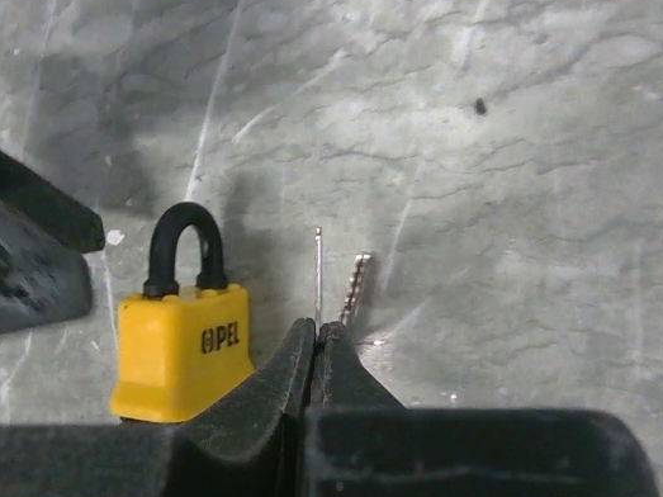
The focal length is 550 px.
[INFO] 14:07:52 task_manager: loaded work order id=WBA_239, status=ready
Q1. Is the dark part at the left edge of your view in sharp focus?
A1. No, it's blurry.

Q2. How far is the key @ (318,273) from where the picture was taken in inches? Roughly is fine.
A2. 7

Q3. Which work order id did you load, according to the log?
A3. WBA_239

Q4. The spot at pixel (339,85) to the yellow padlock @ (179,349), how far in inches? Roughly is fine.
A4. 4

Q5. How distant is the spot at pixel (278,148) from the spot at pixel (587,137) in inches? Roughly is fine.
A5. 4

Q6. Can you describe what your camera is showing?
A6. A yellow padlock with a black shackle sits on a scuffed grey surface, next to two thin metal pieces that look like key blades, with dark gripper parts at the edges of the view.

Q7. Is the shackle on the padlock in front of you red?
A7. No, the shackle is black.

